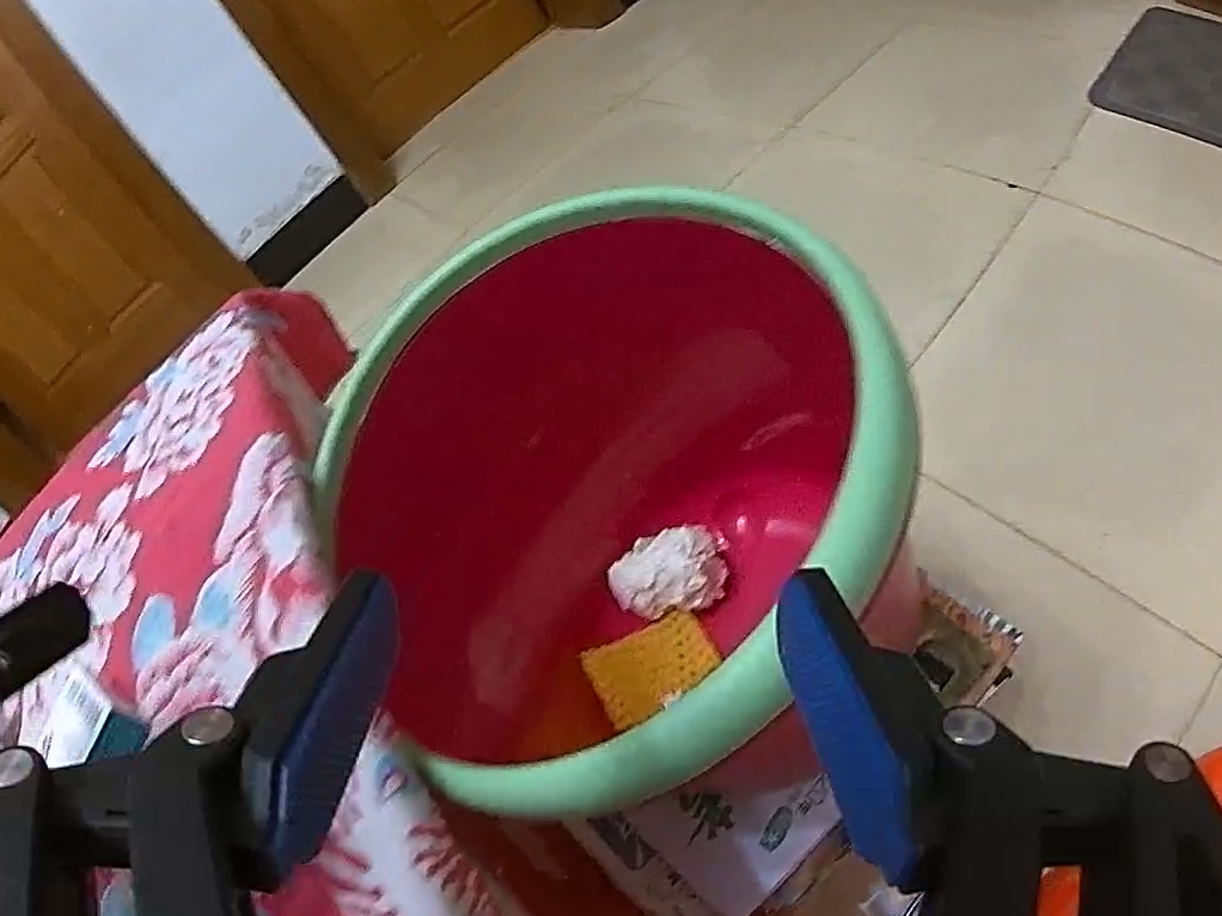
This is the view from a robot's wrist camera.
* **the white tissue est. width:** 0.049 m
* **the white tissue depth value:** 0.427 m
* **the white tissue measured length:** 0.070 m
